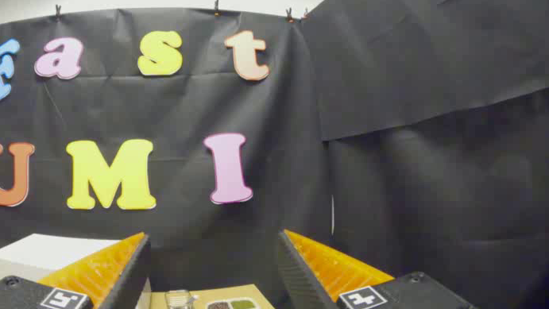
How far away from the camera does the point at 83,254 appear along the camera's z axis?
49.6cm

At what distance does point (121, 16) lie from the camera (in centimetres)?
83.5

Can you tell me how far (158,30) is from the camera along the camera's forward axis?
91.5cm

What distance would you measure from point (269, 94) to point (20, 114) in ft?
3.56

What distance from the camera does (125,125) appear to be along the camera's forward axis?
0.85m

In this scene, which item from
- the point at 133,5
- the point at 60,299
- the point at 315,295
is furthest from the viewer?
the point at 133,5

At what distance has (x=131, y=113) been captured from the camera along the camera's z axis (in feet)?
2.81

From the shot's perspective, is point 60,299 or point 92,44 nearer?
point 60,299

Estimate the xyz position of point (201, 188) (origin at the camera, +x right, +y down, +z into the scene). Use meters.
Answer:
(-0.276, 0.152, 0.942)

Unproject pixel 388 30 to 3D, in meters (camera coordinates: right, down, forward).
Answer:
(0.450, -0.476, 0.753)

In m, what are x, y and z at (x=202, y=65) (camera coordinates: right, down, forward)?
(-0.297, -0.437, 1.003)

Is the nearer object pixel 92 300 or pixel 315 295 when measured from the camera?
pixel 92 300

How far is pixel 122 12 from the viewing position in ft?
2.75

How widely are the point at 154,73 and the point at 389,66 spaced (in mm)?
916

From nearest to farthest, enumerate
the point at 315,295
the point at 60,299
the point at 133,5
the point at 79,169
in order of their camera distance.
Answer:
1. the point at 60,299
2. the point at 315,295
3. the point at 79,169
4. the point at 133,5

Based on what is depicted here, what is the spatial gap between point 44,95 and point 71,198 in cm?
49.6

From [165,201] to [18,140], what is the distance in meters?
0.68

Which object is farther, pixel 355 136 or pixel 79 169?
pixel 355 136

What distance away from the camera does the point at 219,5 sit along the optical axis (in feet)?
3.51

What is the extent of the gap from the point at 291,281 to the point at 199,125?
0.93 m

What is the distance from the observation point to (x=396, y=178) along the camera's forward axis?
834 millimetres

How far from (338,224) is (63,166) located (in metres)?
1.18

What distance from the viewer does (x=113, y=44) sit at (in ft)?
2.70
